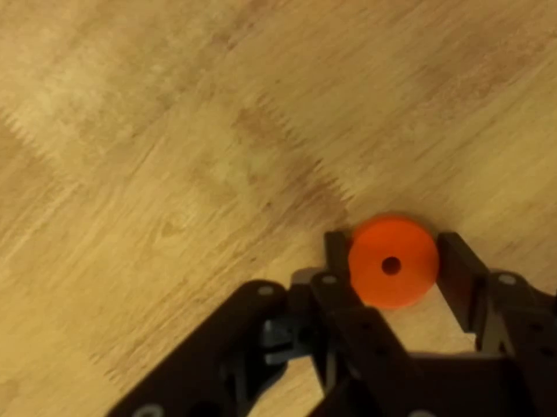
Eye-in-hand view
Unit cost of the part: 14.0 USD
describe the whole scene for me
A black gripper reaches in from the bottom of the frame, with an orange disk between its fingers. The disk has a dark hole in its center. Behind it is a light wood-grain surface that is otherwise bare.

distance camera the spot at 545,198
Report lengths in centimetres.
15.8 cm

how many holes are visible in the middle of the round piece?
One hole

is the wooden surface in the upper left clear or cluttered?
Clear

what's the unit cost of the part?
The part costs 14.0 USD per unit.

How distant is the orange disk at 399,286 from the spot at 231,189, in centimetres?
7.6 cm

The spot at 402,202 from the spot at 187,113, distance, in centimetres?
9.1 cm

